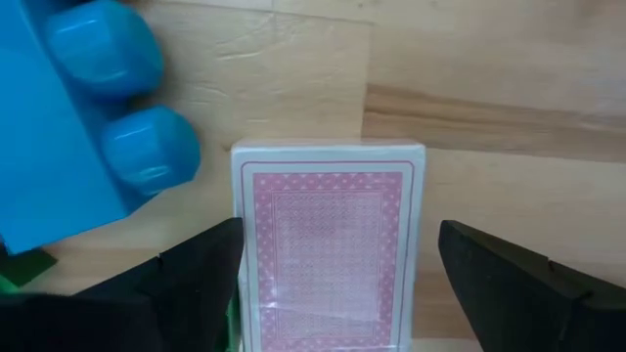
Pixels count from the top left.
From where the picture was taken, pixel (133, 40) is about 9.2 cm away.
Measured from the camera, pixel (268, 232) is 11.3 cm away.
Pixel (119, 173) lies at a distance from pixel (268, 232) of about 5.0 cm.
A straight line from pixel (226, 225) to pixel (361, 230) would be 4.7 cm long.
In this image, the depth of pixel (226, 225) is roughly 9.8 cm.
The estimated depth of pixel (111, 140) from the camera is 9.3 cm.
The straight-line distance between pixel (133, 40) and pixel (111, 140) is 3.0 cm.
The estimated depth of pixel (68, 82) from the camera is 8.8 cm.
